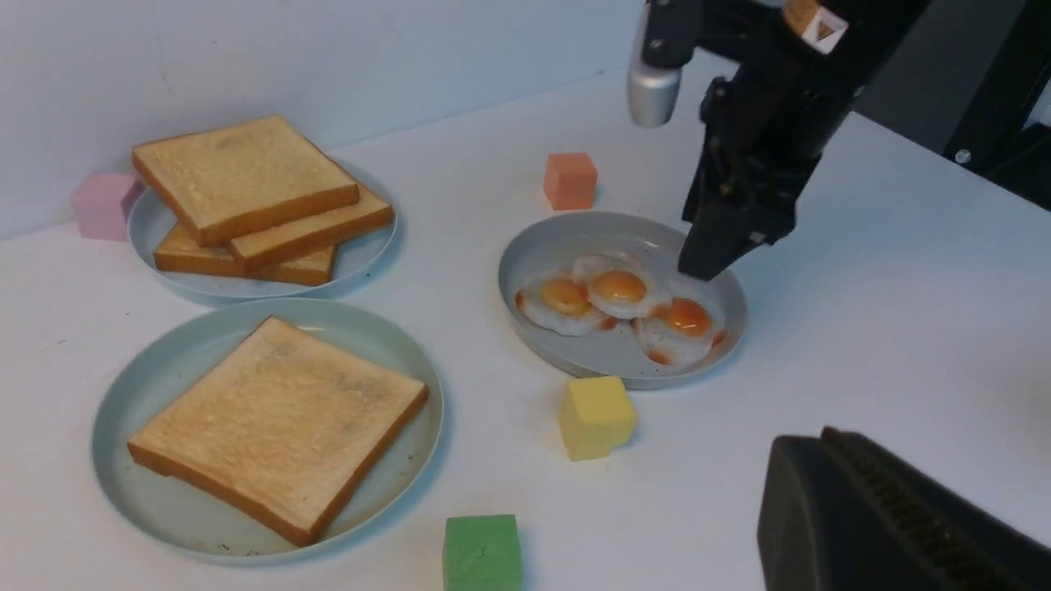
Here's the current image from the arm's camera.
### If the photo were rotated 180 degrees, would the pink cube @ (107, 191) be to the right or left of the egg @ (626, 294)?
right

### Compared with the egg @ (626, 294), does the pink cube @ (107, 191) have more room between it and the photo's bottom edge?
yes

### Does dragging the pink cube @ (107, 191) rightward take it away from the middle of the image?
no

